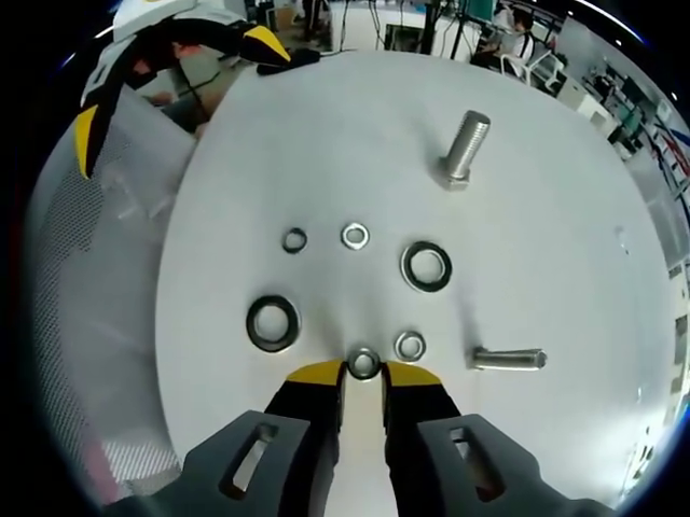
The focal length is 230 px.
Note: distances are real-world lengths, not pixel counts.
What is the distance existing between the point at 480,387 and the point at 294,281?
0.450 feet

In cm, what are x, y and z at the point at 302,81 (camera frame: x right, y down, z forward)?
(-7.2, -25.9, 24.3)

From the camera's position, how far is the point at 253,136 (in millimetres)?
195

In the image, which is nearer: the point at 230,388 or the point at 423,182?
the point at 230,388

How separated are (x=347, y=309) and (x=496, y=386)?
0.368 feet

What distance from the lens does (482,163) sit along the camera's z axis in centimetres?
18.0

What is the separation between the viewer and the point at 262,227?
0.154m

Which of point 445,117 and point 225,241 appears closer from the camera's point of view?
point 225,241

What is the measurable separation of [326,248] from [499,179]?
17.3 cm

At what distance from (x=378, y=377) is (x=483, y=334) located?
0.237 ft

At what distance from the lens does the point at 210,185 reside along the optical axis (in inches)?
6.78

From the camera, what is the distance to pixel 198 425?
10.1cm

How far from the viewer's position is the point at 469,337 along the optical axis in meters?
0.125

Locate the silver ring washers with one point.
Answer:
[427,267]

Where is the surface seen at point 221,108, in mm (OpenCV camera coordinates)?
(-187, -221, 229)

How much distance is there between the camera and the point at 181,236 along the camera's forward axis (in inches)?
6.05

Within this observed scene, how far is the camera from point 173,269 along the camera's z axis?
14.3 cm

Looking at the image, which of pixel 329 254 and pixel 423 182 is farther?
pixel 423 182
